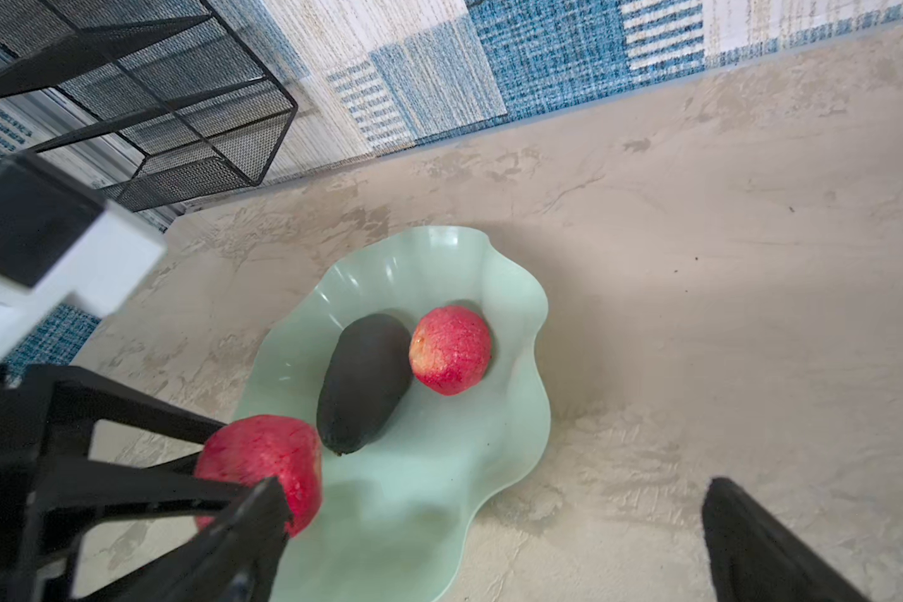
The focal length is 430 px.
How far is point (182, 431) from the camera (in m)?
0.205
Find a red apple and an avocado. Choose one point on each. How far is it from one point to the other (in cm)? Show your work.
Red apple: at (453, 344), depth ≈ 27.8 cm
Avocado: at (369, 376), depth ≈ 29.2 cm
Gap in the image plane ≈ 6.3 cm
Depth gap = 29.2 - 27.8 = 1.4 cm
Total distance = √(gap in the image plane² + depth gap²) = √(6.3² + 1.4²) = 6.5 cm
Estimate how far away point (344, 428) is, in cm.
28.3
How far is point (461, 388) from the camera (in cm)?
28.4
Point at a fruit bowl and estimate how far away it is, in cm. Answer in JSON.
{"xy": [377, 555], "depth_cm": 22.9}
